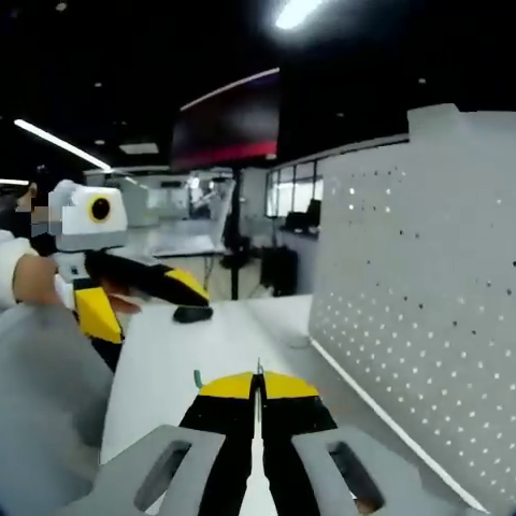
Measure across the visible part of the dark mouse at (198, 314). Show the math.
True size: about 9.2 cm
Opposite edges: (174, 314), (212, 314)
Size in the image = 212 - 174 = 38 px
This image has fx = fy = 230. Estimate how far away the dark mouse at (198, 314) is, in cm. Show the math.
Distance = focal length * true size / size in the image = 230 * 9.2 / 38 = 55.7 cm
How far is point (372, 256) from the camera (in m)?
0.29
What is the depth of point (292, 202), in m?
5.36
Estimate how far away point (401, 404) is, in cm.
21.9
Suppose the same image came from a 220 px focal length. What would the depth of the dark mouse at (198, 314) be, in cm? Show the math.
Distance = focal length * true size / size in the image = 220 * 9.2 / 38 = 53.3 cm
